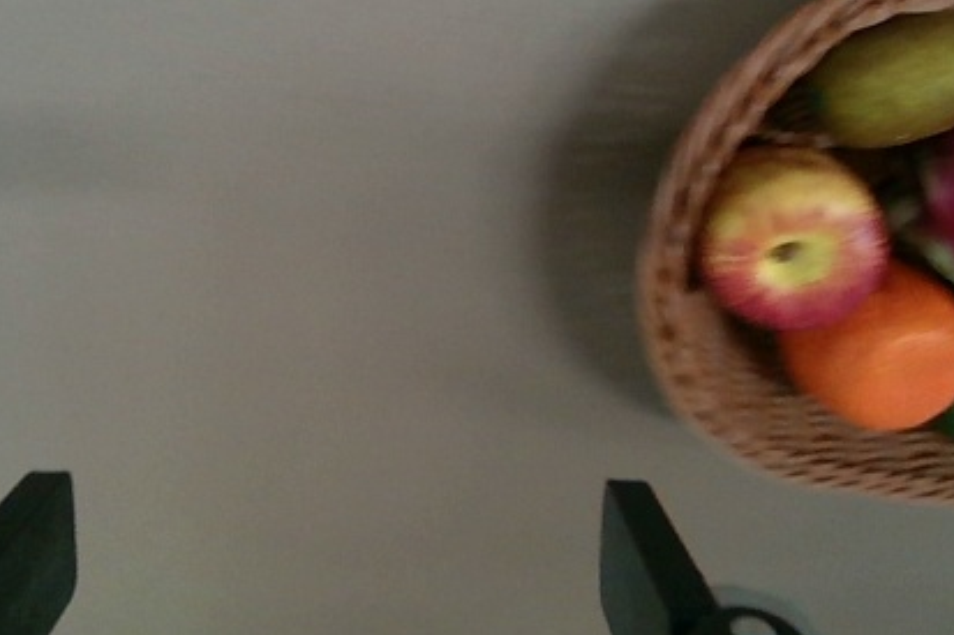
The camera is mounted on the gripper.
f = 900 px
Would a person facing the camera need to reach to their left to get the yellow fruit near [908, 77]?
yes
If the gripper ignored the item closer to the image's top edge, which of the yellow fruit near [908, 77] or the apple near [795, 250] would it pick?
the apple
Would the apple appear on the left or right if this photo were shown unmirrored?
right
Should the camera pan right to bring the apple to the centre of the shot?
yes
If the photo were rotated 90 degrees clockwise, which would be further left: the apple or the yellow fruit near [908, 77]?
the apple
